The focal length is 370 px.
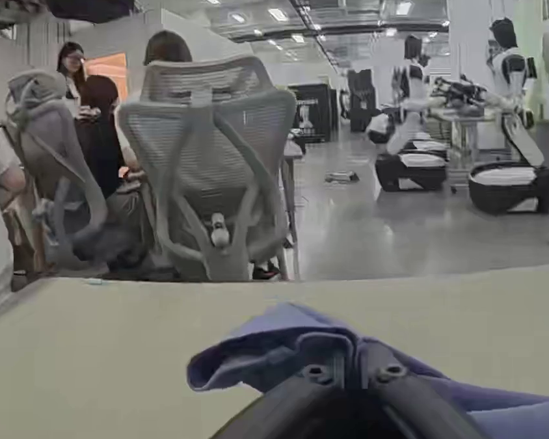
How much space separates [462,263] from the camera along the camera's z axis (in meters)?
1.889

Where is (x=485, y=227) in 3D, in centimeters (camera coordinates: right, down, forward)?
(145.9, 7.8, 229.1)

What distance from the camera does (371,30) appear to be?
20.036 ft

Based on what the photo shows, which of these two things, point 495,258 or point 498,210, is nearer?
point 495,258

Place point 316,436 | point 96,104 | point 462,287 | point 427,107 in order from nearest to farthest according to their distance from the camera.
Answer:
point 316,436 → point 462,287 → point 96,104 → point 427,107

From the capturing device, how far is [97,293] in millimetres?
906

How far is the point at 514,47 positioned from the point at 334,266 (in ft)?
6.952

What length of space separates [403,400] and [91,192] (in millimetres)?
1547

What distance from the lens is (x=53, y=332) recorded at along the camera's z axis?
2.390 feet

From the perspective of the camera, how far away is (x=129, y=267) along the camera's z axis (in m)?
1.659

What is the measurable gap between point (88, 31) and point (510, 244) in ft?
24.168

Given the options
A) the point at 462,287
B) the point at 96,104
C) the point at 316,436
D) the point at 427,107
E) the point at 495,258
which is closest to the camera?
the point at 316,436

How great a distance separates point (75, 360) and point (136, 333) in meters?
0.140

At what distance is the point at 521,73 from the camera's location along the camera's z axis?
2.088 m

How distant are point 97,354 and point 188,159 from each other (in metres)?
0.606

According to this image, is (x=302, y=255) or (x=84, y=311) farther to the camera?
(x=302, y=255)

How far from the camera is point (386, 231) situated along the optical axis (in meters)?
2.530

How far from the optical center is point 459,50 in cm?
453.0

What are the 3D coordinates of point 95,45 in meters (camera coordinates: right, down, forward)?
(-3.469, -3.095, 5.974)

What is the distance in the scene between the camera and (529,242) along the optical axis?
76.48 inches

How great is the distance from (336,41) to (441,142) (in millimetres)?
3783

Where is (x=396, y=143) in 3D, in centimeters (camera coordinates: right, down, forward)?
(119.0, -75.1, 344.8)

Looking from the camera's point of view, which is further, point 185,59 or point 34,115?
point 185,59
